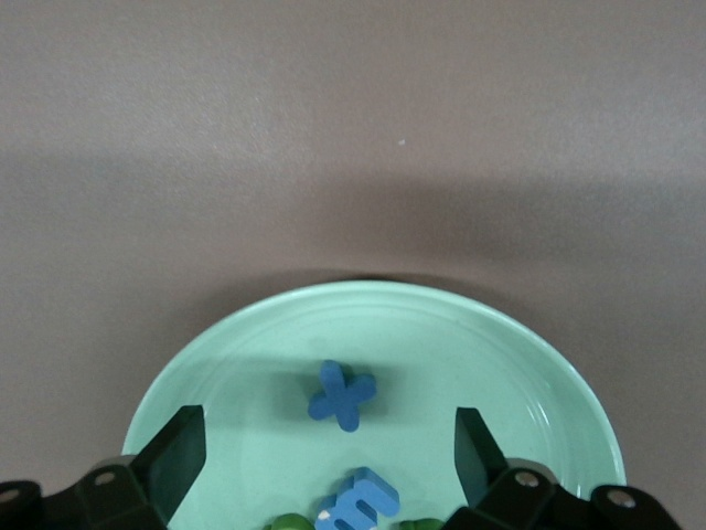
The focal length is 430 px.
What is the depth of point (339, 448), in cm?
18.8
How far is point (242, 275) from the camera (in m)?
0.177
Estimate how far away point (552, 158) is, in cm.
16.3
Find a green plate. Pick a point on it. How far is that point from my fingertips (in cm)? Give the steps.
Where the fingertips would meet: pixel (329, 431), depth ≈ 16.4 cm
Green plate: pixel (442, 352), depth ≈ 17.4 cm
Forward = object depth - fingertip depth = 17.4 - 16.4 = 1.0 cm
Right of the fingertips ≈ 4.6 cm
Down from the fingertips ≈ -2.8 cm
Straight-line distance = √(forward² + right² + down²) = √(1.0² + 4.6² + (-2.8)²) = 5.5 cm
